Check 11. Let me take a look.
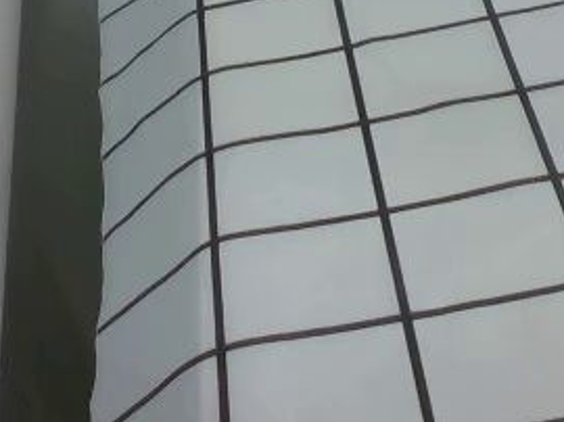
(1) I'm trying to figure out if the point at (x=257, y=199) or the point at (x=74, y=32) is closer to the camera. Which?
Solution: the point at (x=257, y=199)
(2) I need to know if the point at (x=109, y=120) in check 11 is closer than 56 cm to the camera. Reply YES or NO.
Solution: YES
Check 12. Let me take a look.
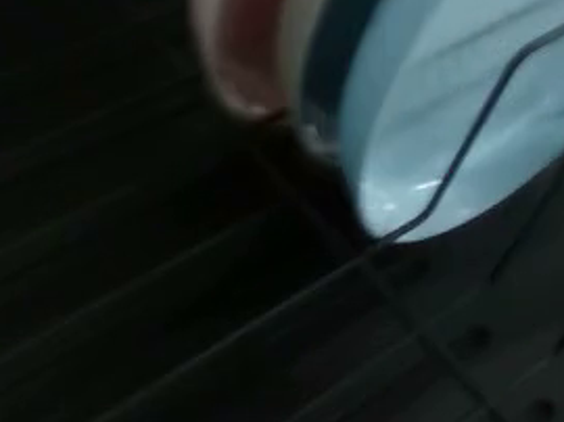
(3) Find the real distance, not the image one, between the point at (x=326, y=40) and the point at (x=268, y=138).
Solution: 12.9 cm
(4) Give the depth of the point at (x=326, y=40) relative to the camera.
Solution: 36.1 cm
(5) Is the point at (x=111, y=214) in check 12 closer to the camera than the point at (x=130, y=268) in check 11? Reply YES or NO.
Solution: NO
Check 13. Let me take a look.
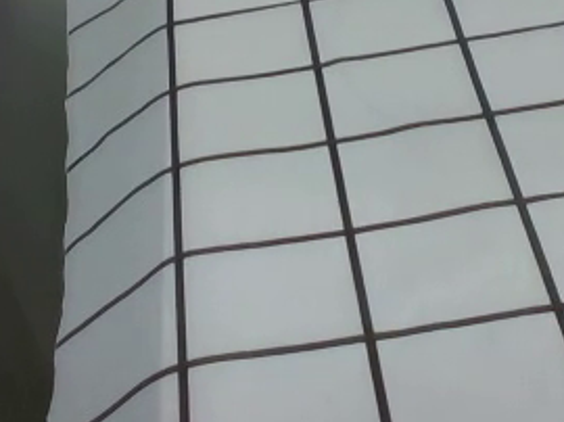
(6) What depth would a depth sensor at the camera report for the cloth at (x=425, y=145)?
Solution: 39.6 cm
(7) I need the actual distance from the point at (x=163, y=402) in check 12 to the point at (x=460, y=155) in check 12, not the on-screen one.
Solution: 12.8 cm
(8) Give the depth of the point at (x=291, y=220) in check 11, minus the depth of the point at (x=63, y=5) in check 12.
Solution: -12.4 cm
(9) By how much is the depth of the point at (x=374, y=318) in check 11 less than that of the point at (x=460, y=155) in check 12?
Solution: 8.7 cm
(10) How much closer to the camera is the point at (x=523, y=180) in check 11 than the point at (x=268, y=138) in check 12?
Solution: 11.5 cm
